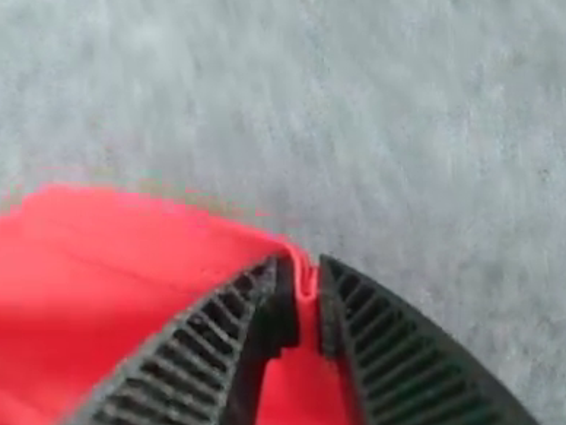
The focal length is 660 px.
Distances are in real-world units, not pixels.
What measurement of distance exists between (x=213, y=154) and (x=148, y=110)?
25 mm

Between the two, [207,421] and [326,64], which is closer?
[207,421]

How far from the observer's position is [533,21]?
0.717ft

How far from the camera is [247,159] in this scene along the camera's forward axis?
0.207 meters

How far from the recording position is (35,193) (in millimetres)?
204

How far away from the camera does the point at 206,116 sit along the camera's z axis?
0.688 ft

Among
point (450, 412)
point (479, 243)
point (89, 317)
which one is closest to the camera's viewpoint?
point (450, 412)

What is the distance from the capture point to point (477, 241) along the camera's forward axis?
0.201 meters

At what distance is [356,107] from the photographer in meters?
0.211

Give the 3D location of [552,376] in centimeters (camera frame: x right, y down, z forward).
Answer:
(7.9, 4.8, 19.1)

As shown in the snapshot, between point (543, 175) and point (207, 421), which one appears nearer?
point (207, 421)

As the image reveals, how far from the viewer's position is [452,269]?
0.199 meters

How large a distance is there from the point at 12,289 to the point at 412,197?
4.48 inches

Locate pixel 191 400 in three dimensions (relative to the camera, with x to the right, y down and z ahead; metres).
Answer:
(-0.013, 0.026, 0.096)

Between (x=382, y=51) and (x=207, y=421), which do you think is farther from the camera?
(x=382, y=51)

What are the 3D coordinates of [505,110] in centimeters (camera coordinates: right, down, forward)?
(7.3, -3.3, 21.1)

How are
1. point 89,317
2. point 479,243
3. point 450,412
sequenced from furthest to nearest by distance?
point 479,243 > point 89,317 > point 450,412

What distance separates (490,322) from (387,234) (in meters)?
0.040

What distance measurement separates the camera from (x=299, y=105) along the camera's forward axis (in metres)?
0.211

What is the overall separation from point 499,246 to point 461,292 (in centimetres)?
1.9

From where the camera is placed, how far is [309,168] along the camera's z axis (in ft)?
0.676

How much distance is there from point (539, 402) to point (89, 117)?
0.523 feet

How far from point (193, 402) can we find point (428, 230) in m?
0.122
